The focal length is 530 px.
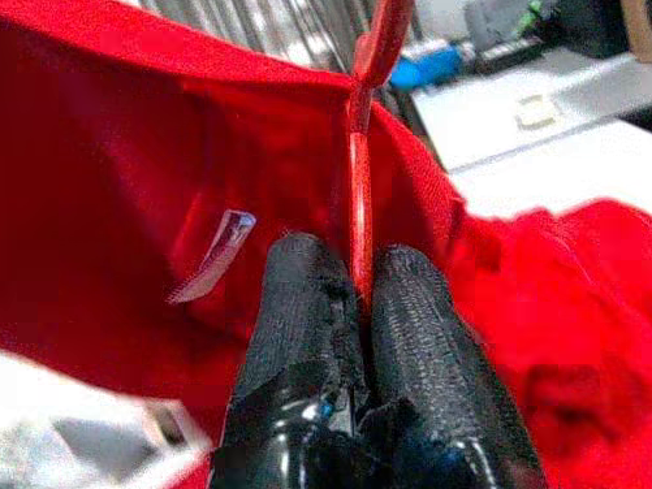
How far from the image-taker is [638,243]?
30.3 centimetres

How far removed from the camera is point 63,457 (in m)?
0.270

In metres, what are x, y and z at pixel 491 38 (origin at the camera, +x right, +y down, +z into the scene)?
(0.415, -0.517, 1.296)

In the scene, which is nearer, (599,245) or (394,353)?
(394,353)

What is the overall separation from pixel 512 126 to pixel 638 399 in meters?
0.619

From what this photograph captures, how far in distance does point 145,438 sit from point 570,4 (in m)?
1.049

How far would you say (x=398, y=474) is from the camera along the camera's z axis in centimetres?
6.0

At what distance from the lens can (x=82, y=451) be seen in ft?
0.889

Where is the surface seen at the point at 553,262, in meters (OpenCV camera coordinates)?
(0.137, 0.010, 0.320)

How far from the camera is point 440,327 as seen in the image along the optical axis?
0.069 metres

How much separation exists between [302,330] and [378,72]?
46 millimetres

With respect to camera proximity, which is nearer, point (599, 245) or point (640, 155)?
point (599, 245)

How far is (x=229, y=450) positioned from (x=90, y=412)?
25.2 cm

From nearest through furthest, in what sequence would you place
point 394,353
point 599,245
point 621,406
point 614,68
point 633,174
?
point 394,353 < point 621,406 < point 599,245 < point 633,174 < point 614,68

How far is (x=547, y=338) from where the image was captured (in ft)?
0.804

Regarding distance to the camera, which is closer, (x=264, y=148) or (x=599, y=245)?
(x=264, y=148)

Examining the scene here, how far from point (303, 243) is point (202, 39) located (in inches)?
1.99

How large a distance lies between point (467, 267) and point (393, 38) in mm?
252

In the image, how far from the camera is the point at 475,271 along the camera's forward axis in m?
0.317

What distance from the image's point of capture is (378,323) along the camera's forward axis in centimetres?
7.4

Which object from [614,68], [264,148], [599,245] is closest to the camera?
[264,148]

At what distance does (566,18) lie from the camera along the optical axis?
3.369 feet

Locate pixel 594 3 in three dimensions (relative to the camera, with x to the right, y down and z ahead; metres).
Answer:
(0.448, -0.404, 0.865)
